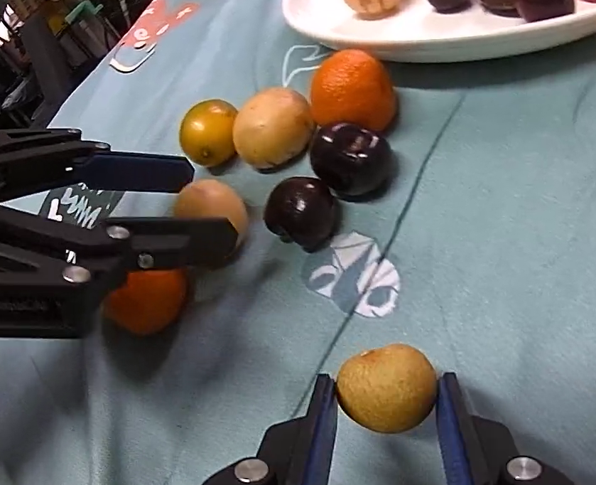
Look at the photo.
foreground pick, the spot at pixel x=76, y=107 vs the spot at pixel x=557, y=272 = The spot at pixel x=557, y=272.
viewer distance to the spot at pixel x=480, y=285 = 14.6 centimeters.
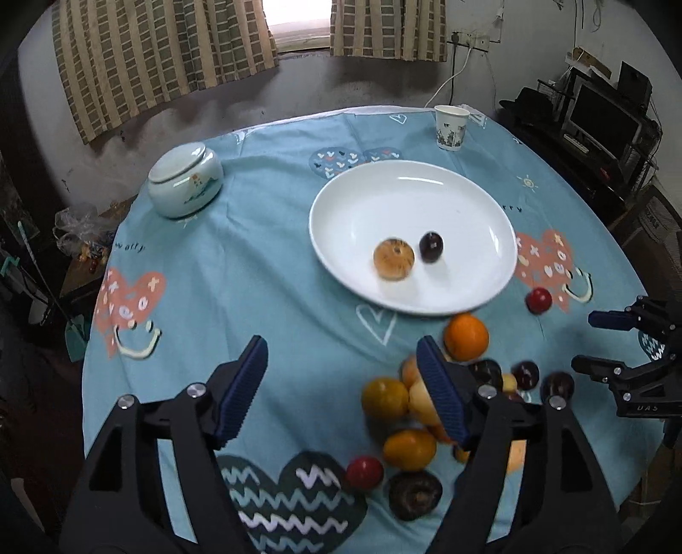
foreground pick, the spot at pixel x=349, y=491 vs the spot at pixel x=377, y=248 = The spot at pixel x=349, y=491.
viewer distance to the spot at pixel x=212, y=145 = 50.0 centimeters.
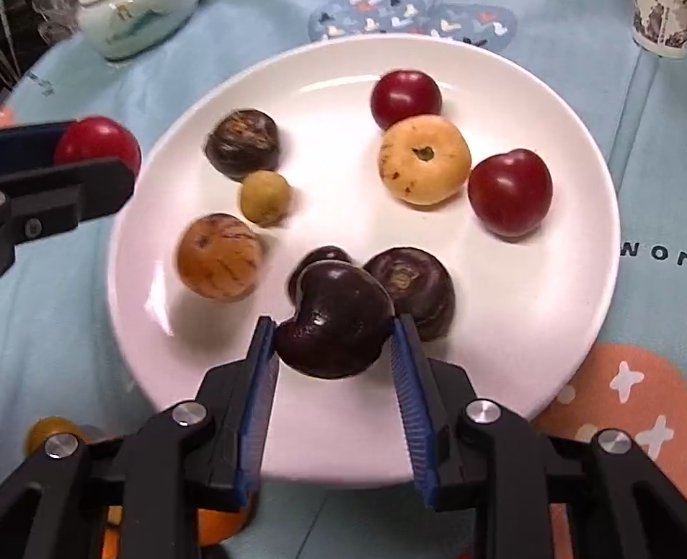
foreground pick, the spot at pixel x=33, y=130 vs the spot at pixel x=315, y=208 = The spot at pixel x=33, y=130.
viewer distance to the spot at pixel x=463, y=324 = 18.9 centimeters.
